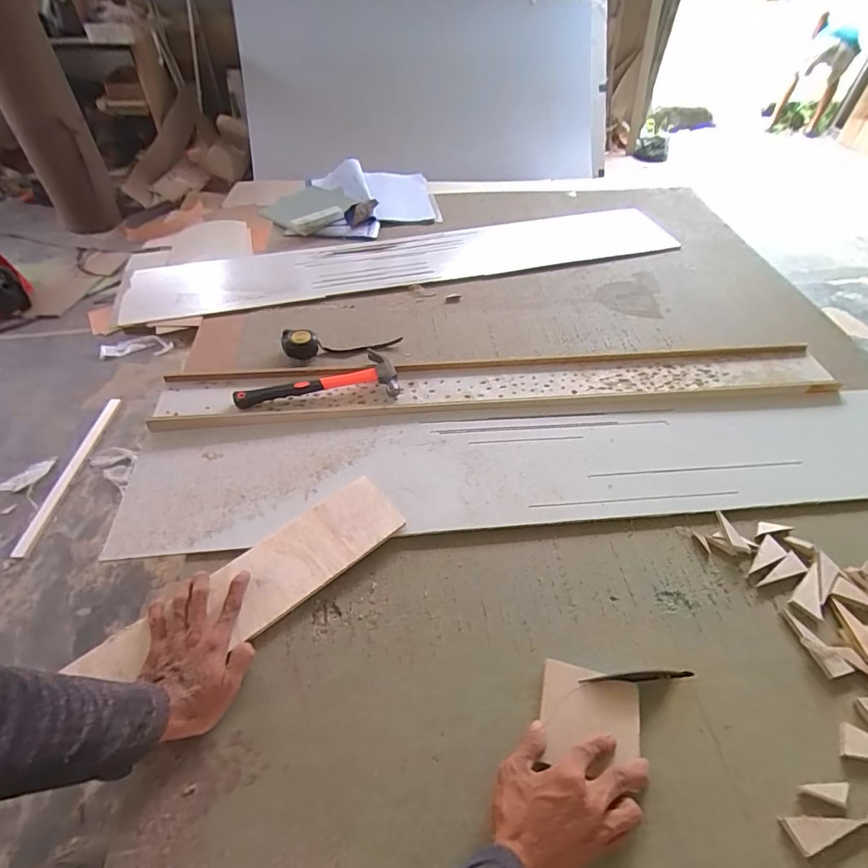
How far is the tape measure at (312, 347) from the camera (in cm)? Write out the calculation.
Opposite edges: (280, 340), (402, 340)
Real span parallel to the image plane ≈ 22.9 cm
Apparent span = 402 - 280 = 122 px
Focal length ≈ 480 px
Distance from the camera = focal length * real span / apparent span = 480 * 22.9 / 122 = 90.1 cm
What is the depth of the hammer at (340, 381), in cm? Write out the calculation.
Opposite edges: (231, 394), (398, 381)
Real span parallel to the image plane ≈ 28.7 cm
Apparent span = sqrt((398 - 231)^2 + (394 - 381)^2) = 168 px
Distance from the camera = focal length * real span / apparent span = 480 * 28.7 / 168 = 82.0 cm
